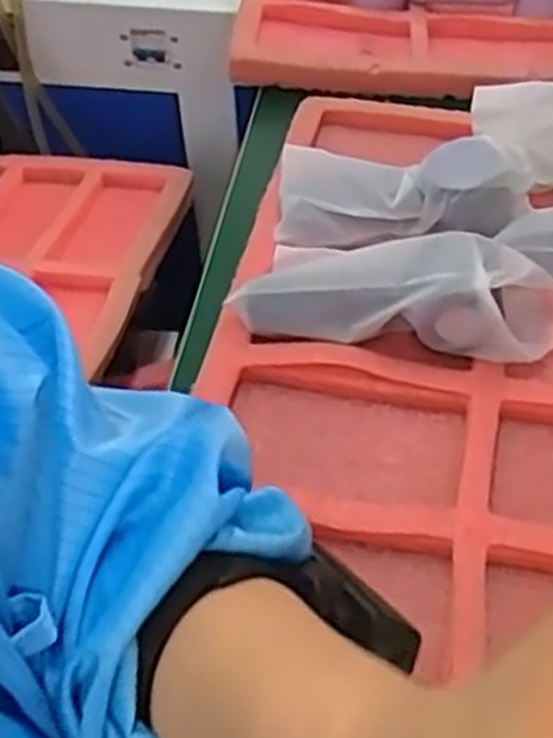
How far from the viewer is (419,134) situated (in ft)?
2.29

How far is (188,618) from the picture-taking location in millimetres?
319

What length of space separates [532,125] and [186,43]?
0.40 meters

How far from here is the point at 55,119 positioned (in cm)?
92.7

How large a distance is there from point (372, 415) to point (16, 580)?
26.4cm

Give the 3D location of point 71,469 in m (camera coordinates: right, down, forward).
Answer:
(-0.070, 0.033, 0.338)

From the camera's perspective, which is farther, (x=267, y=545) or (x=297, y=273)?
(x=297, y=273)

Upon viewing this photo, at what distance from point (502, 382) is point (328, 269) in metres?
0.12

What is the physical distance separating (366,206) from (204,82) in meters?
0.37

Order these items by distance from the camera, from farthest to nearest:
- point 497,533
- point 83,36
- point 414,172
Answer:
point 83,36
point 414,172
point 497,533

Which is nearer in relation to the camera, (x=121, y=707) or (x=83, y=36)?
(x=121, y=707)

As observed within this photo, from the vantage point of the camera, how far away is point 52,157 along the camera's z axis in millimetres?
911

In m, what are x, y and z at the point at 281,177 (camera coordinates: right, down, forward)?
(0.003, -0.137, 0.630)

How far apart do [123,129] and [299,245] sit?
41.2cm

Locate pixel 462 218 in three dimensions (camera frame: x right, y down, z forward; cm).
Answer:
(12.2, -9.8, 57.1)

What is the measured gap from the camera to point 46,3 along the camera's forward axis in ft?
2.79

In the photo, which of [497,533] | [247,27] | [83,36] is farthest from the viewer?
[83,36]

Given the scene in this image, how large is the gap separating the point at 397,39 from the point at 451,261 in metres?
0.35

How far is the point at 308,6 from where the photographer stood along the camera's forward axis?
797mm

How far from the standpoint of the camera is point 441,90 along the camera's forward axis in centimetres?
73.2

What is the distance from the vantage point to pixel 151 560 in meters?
0.32

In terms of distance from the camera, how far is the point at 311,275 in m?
0.55
